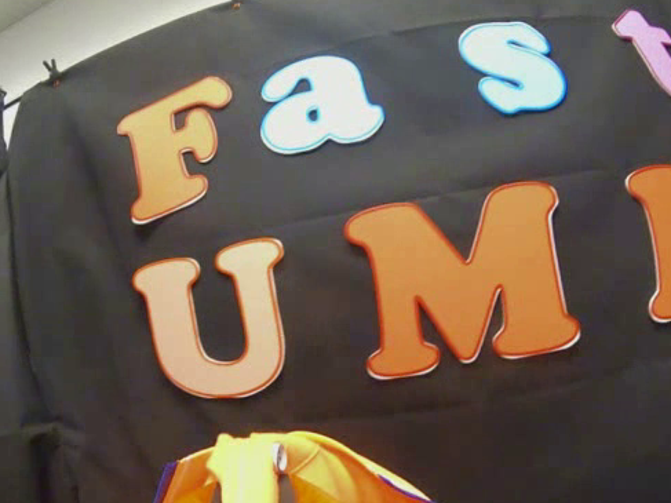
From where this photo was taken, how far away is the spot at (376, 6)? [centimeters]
roughly 82.2 centimeters
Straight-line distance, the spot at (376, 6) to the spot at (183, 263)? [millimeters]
roughly 749 millimeters
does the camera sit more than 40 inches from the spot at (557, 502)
no
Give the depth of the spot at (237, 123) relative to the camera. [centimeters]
roughly 82.3 centimeters
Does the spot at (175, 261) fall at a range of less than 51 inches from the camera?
yes
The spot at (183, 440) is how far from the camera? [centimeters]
roughly 74.8 centimeters
